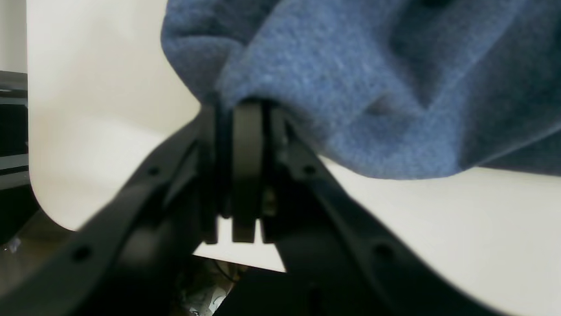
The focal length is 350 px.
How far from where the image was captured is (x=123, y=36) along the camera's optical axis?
0.831 ft

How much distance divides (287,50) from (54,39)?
0.246 meters

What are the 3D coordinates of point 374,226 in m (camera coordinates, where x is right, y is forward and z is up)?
(0.018, 0.072, -0.013)

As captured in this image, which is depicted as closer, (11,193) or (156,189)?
(156,189)

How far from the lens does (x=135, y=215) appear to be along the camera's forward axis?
6.8cm

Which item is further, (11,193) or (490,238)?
(11,193)

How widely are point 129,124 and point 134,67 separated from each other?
0.146ft

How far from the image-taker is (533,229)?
0.678ft

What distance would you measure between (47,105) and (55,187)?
68mm

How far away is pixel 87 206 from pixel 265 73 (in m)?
0.230

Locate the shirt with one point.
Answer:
(398, 29)

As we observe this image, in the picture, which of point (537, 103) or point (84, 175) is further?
point (84, 175)

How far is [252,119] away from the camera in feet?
0.314

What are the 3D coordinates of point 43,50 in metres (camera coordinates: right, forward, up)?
(-0.196, 0.262, 0.088)

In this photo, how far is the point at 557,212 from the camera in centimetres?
20.3

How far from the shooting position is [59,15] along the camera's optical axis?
0.258 m

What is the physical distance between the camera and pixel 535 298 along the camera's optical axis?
210 millimetres

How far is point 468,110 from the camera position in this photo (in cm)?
17.5
